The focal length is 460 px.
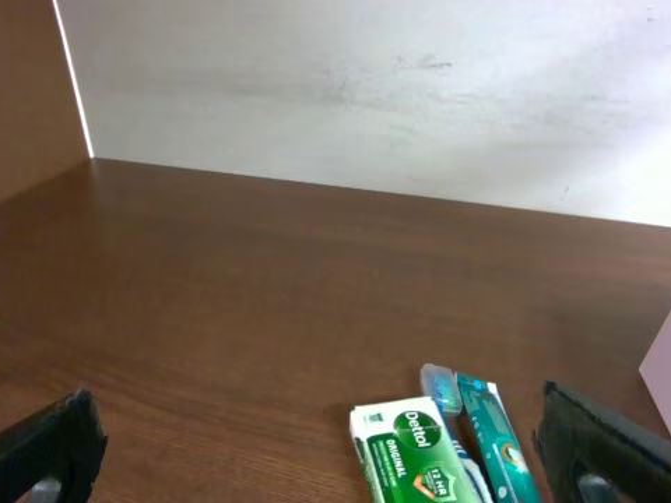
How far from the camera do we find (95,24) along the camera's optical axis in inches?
24.63

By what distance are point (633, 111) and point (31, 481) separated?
2.048 ft

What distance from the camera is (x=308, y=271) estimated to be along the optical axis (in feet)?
1.522

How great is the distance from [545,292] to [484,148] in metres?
0.227

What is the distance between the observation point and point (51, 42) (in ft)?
2.073

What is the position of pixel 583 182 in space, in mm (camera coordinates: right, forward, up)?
(310, 573, 87)

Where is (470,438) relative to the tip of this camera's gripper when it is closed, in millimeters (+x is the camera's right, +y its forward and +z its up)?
(89, 193, -84)

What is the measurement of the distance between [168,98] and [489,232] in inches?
19.15

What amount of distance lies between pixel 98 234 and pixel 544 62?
0.550m

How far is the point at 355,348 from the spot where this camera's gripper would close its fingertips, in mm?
275

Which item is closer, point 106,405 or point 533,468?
point 533,468

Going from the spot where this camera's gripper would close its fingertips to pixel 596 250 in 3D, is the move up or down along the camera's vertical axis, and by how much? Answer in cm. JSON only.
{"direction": "up", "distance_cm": 3.5}

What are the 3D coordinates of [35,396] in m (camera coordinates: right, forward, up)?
(-0.215, 0.316, -0.103)

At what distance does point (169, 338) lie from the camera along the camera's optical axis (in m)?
0.371

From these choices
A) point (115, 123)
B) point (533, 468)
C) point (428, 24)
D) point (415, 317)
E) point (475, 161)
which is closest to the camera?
point (533, 468)

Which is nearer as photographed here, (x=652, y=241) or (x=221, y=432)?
(x=221, y=432)

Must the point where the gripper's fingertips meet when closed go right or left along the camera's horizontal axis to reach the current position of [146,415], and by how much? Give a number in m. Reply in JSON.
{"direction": "left", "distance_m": 0.126}

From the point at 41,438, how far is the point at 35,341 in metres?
0.354

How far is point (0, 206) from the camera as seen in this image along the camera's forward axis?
0.580 m

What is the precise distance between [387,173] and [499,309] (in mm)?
284

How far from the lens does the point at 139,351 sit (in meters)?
0.358

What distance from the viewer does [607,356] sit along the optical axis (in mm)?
356

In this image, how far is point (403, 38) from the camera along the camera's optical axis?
0.542m

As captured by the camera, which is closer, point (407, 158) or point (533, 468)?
point (533, 468)

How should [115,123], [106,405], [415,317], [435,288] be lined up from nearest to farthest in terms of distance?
1. [106,405]
2. [415,317]
3. [435,288]
4. [115,123]

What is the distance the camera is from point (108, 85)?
670mm

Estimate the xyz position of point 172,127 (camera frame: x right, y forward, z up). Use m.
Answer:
(-0.247, 0.679, 0.187)
